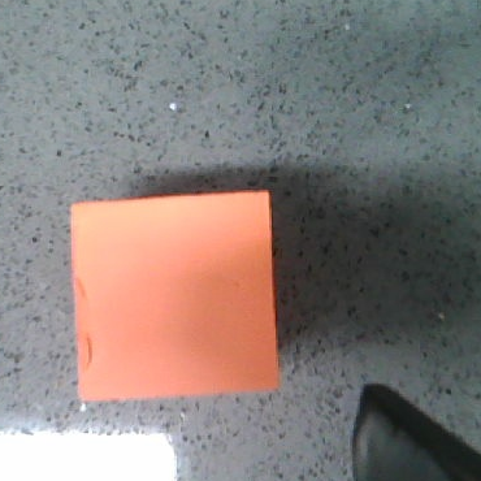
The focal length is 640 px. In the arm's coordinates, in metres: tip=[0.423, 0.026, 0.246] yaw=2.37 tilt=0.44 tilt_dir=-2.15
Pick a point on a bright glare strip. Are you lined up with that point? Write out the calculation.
Bright glare strip: pixel (44, 462)
Where the gripper would land: (203, 389)
Error right in the image ≈ -0.066 m
Error up in the image ≈ -0.034 m
Image right, in the arm's axes = (cos(yaw), sin(yaw)) = (cos(2.37), sin(2.37)) = (-0.717, 0.697)
Image up, in the arm's axes = (-sin(yaw), cos(yaw)) = (-0.697, -0.717)
Move = error right × image right + error up × image up = -0.066 × (-0.717, 0.697) + (-0.034) × (-0.697, -0.717) = (0.071, -0.022) m
New position = tip + move = (0.423, 0.026) + (0.071, -0.022) = (0.494, 0.004) m
Length of the move = √(0.071² + (-0.022)²) = 0.074 m
Lined up (within 0.02 m)? 0.074 ≥ 0.02, so no
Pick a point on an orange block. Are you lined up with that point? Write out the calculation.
Orange block: pixel (174, 273)
Where the gripper would land: (203, 389)
Error right in the image ≈ -0.007 m
Error up in the image ≈ 0.035 m
Image right, in the arm's axes = (cos(yaw), sin(yaw)) = (cos(2.37), sin(2.37)) = (-0.717, 0.697)
Image up, in the arm's axes = (-sin(yaw), cos(yaw)) = (-0.697, -0.717)
Move = error right × image right + error up × image up = -0.007 × (-0.717, 0.697) + 0.035 × (-0.697, -0.717) = (-0.019, -0.030) m
New position = tip + move = (0.423, 0.026) + (-0.019, -0.030) = (0.404, -0.004) m
Length of the move = √((-0.019)² + (-0.030)²) = 0.036 m
Lined up (within 0.02 m)? 0.036 ≥ 0.02, so no
